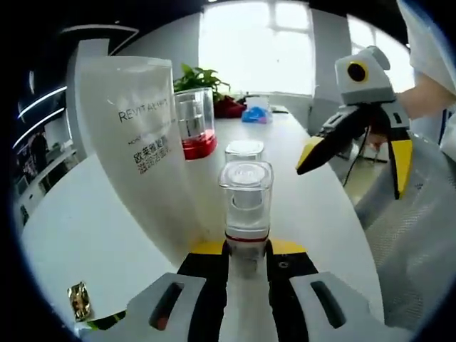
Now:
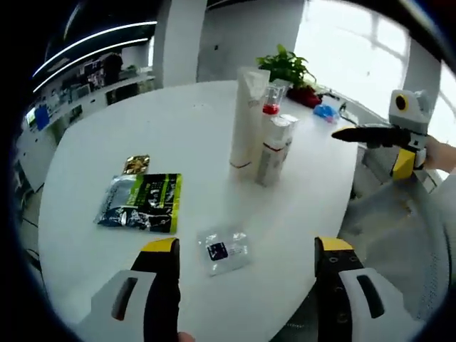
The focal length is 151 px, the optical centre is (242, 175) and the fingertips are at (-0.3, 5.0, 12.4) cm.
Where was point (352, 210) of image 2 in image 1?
[363, 215]
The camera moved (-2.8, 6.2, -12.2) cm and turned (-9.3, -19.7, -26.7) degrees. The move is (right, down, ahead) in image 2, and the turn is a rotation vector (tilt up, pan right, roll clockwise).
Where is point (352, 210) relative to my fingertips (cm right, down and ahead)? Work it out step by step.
Same point in image 1: (363, 215)
Lens distortion: significant, but it mostly cancels in the depth
With the camera's turn undone = (363, 215) rotated by (9.3, 19.7, 26.7) degrees = (425, 280)
Disparity in x = 425 − 352 = 73 px
Pixels from centre = 425 − 242 = 183 px
Depth = (focal length × move right − pixels from centre × move ahead) / disparity = (151 × (-2.8) − 183 × (-12.2)) / 73 = (-422.8 − (-2232.6)) / 73 = 1809.8 / 73 = 24.8 cm
Right of the camera ≈ 23.0 cm
Down from the camera ≈ 7.3 cm
From the fingertips = (right, down, depth) − fingertips = (23.0, 7.3, 24.8) − (-0.3, 5.0, 12.4) = (23.3, 2.3, 12.4) cm
Between the fingers? no
